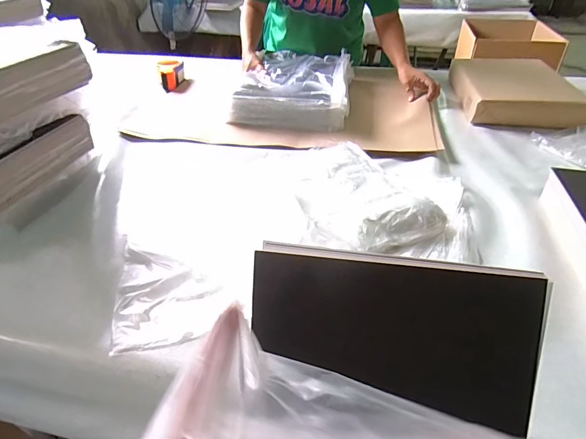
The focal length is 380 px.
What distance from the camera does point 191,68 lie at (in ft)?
4.057

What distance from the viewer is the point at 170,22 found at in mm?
2069

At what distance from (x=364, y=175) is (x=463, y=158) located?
24.1 cm

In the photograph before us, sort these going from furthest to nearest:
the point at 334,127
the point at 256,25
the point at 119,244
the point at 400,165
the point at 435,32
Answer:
the point at 435,32 > the point at 256,25 > the point at 334,127 > the point at 400,165 > the point at 119,244

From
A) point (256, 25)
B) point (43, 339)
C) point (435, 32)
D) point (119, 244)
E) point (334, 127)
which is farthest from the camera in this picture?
point (435, 32)

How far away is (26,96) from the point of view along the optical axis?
55.8 centimetres

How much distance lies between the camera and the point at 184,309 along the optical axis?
507 mm

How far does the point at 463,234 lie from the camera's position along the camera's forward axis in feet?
1.979

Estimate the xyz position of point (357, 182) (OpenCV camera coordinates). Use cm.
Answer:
(11.7, -6.8, 70.4)

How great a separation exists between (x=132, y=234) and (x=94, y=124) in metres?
0.445

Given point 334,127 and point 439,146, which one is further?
point 334,127

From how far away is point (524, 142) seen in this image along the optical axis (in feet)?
2.780

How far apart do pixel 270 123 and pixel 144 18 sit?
2.068 metres

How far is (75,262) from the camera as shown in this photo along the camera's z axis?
0.545 metres

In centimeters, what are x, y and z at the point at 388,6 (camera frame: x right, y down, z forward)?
(28.4, -63.5, 114.6)

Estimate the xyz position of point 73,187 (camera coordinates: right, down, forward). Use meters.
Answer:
(-0.428, -0.063, 0.750)

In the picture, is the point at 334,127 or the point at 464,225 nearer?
the point at 464,225

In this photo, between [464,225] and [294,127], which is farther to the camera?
[294,127]

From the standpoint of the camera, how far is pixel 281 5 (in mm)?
1193

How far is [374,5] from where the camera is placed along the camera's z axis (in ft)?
3.766

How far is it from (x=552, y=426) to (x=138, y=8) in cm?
283.4

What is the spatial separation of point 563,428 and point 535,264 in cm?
23.8

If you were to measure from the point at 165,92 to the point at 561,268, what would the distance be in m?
1.070
